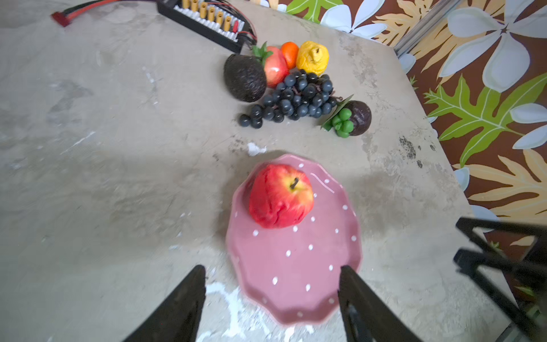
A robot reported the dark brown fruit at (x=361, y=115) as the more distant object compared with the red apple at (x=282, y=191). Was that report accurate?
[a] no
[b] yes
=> b
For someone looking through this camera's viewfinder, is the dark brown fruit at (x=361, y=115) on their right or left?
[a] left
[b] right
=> b
